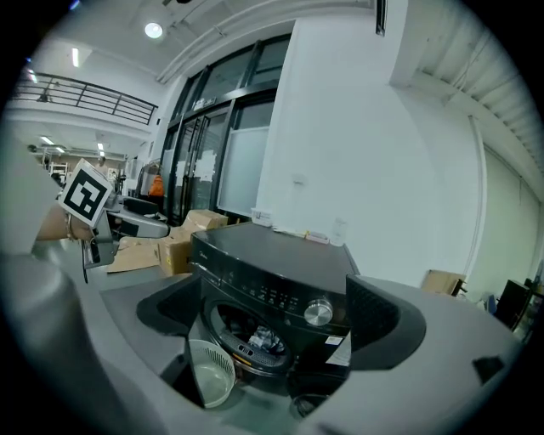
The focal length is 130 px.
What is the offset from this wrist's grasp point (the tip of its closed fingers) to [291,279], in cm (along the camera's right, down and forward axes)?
(4.8, 9.5, 16.7)

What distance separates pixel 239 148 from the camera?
1.676 meters

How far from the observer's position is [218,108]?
176.0cm

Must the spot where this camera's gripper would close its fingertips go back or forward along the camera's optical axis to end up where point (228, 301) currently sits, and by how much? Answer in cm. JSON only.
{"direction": "forward", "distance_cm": 24.3}

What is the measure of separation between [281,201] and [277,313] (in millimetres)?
927

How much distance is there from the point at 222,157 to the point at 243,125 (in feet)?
1.986

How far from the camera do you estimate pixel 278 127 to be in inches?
42.69

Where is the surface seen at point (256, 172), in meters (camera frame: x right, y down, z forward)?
(-0.219, -0.536, 1.576)

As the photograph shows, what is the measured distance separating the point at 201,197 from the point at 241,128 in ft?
4.316

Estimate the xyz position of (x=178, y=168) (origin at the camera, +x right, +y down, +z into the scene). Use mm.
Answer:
(-2094, -1016, 2338)

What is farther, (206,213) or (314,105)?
(206,213)

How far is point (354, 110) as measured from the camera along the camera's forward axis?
2.623ft

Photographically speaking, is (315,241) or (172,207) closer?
(315,241)

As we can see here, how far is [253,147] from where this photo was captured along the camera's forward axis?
5.168 feet

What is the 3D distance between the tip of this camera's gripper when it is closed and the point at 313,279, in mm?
223

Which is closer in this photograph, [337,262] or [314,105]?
[337,262]

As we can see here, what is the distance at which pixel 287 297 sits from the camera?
0.895ft

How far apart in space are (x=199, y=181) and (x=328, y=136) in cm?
207.2

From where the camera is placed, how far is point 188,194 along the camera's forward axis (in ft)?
7.022

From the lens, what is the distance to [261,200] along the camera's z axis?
3.901 ft

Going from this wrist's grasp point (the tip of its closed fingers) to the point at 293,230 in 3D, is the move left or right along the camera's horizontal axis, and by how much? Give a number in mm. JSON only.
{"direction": "right", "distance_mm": 118}

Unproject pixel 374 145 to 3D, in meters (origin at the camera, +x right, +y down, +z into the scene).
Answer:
(0.799, -0.548, 0.783)

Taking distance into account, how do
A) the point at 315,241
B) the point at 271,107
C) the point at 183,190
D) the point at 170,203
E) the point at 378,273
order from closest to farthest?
the point at 315,241 → the point at 378,273 → the point at 271,107 → the point at 183,190 → the point at 170,203

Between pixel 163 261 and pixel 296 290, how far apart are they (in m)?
1.518

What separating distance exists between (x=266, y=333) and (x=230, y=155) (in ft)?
6.682

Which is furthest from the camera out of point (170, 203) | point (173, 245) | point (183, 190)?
point (170, 203)

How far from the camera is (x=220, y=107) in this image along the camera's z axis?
174.4 cm
